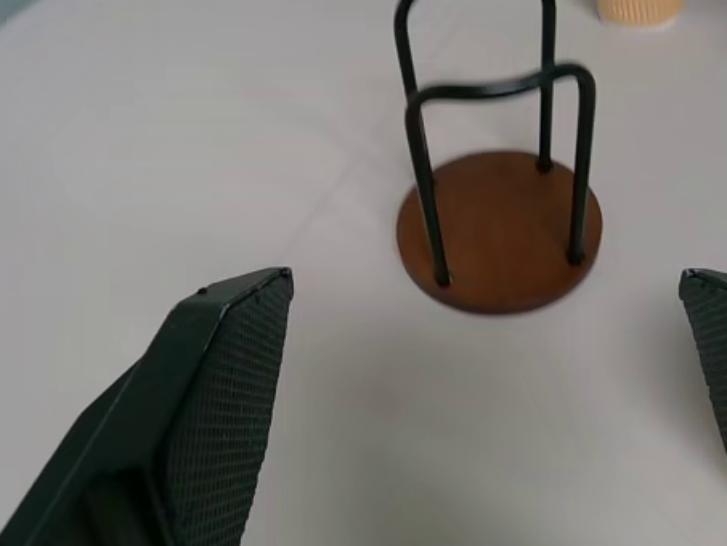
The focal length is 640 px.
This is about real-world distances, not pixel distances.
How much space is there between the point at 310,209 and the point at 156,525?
1.006ft

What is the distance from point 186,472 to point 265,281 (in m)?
0.034

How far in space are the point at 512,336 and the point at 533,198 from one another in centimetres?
8.1

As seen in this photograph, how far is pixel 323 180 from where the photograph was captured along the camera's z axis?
0.376 metres

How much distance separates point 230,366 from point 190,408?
0.011m

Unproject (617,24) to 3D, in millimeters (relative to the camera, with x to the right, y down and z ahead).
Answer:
(172, -169, 407)

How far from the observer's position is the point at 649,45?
15.36 inches

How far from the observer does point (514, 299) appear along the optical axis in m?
0.297

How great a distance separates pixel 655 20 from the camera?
39.5 cm

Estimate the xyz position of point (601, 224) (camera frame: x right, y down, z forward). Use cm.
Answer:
(12.1, -2.5, 31.3)

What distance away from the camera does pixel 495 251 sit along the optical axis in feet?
1.036

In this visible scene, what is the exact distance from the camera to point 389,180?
1.198 feet

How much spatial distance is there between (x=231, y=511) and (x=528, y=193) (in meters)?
0.283

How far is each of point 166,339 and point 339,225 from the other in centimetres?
28.1

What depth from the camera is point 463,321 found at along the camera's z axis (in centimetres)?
30.2

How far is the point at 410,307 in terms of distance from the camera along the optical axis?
312mm

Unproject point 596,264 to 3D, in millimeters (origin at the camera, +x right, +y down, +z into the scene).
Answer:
(116, -4, 306)

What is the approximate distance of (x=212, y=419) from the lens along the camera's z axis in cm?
7.3
